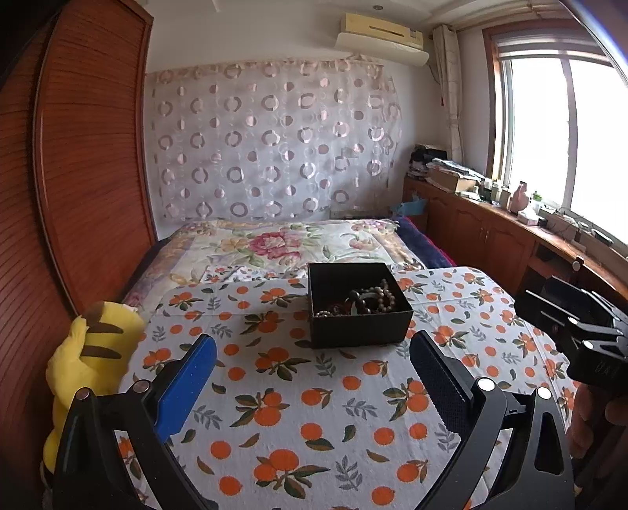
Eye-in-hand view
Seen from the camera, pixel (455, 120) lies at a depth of 1.61 m.
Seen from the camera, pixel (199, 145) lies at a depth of 1.73 m.
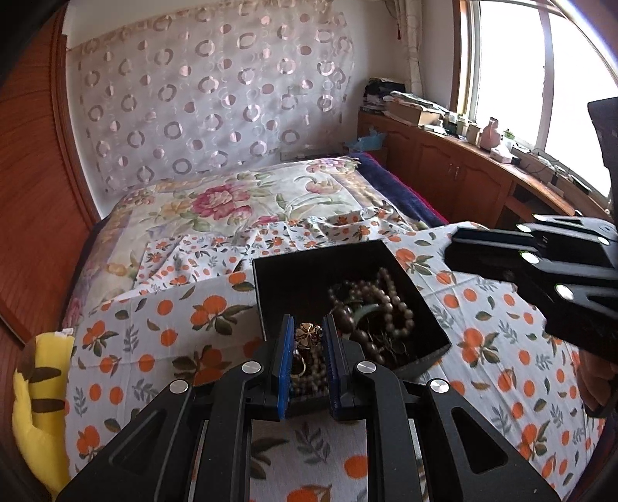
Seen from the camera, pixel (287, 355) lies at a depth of 0.09 m.
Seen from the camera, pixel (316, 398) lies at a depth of 0.12 m.
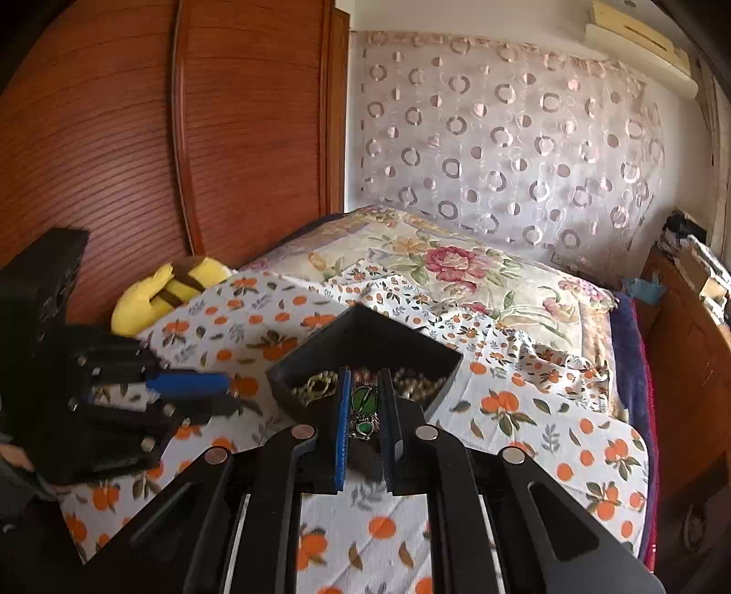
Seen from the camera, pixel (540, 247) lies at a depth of 1.69 m.
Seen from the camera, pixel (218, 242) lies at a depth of 0.90 m.
